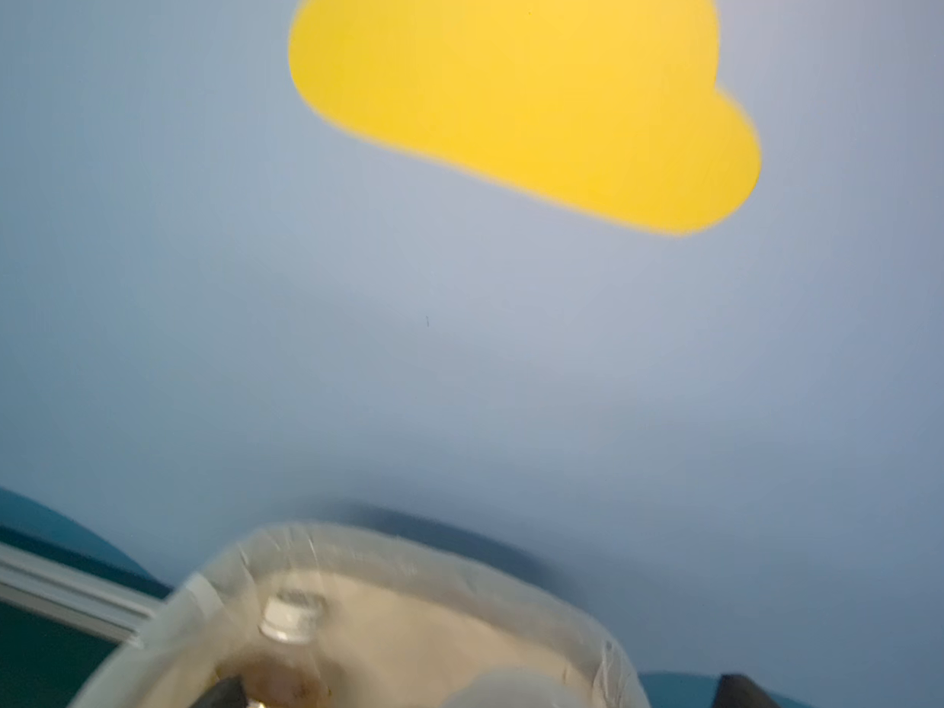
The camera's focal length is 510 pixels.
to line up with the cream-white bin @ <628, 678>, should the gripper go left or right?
right
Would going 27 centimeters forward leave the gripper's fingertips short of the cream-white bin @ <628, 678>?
no
